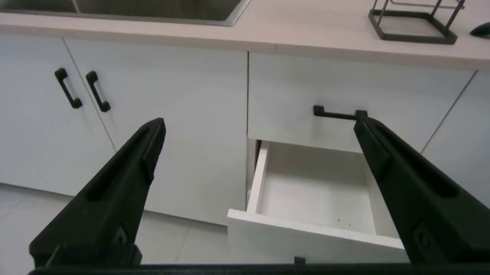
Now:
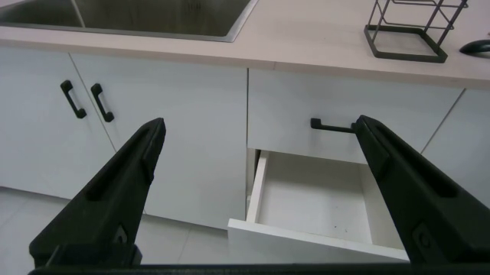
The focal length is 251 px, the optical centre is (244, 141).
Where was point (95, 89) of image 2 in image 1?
[90, 77]
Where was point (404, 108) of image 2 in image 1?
[411, 93]
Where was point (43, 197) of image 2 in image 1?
[40, 193]
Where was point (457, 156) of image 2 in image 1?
[466, 145]
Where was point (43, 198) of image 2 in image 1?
[40, 194]
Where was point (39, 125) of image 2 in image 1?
[34, 116]
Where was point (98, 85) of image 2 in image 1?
[93, 72]
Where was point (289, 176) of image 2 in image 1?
[291, 169]
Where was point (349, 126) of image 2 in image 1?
[353, 113]
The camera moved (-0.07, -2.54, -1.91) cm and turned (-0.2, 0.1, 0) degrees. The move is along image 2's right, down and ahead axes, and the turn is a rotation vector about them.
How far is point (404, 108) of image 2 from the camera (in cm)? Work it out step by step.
Same point in image 1: (411, 93)
Lens distortion: small
With the camera's turn undone = (411, 93) rotated by (0.2, -0.1, 0) degrees = (410, 92)
Disparity in y = 92 - 108 = -16 px
Pixels from centre = 92 - 141 = -49 px
Depth = (focal length * move down - pixels from centre * move ahead) / disparity = (251 * (-2.54) - (-49) * (-1.91)) / (-16) = (-637.54 - 93.59) / (-16) = -731.13 / (-16) = 45.7 cm
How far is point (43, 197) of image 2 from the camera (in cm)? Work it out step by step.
Same point in image 1: (40, 193)
Lens distortion: small
With the camera's turn undone = (40, 193) rotated by (0.2, -0.1, 0) degrees = (39, 192)
Disparity in y = 192 - 197 = -5 px, too small to triangulate
Depth ≈ 109.9 cm
